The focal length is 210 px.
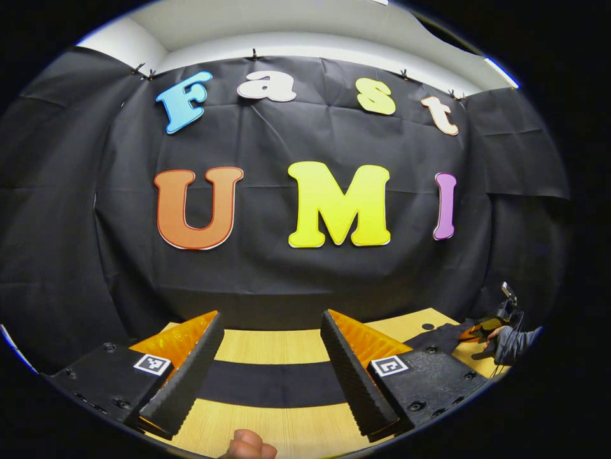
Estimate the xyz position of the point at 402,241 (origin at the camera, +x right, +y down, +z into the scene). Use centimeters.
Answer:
(34.3, 4.7, 65.9)

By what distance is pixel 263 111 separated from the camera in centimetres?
57.6

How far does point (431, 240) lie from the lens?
2.234ft

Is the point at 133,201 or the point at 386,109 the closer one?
the point at 133,201

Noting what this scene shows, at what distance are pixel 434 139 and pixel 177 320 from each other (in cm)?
133.6

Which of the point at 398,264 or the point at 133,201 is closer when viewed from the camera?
the point at 133,201

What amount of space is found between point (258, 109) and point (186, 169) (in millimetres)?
333

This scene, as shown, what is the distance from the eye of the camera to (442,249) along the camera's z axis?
2.336 feet

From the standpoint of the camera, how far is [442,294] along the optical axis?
745 millimetres

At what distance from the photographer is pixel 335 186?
630mm

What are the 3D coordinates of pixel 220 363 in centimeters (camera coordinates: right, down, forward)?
(-22.4, 43.0, 42.1)

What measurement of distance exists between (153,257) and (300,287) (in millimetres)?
505

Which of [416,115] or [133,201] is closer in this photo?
[133,201]

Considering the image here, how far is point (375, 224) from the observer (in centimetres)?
65.2

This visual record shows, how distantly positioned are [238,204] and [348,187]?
35.1 centimetres

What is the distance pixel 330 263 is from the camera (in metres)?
0.628

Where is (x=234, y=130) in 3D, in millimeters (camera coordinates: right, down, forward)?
(-222, -373, 568)

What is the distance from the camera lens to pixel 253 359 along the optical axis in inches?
18.58

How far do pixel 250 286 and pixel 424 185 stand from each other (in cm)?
73.2

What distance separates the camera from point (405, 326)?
25.57 inches

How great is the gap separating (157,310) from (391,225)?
927 mm
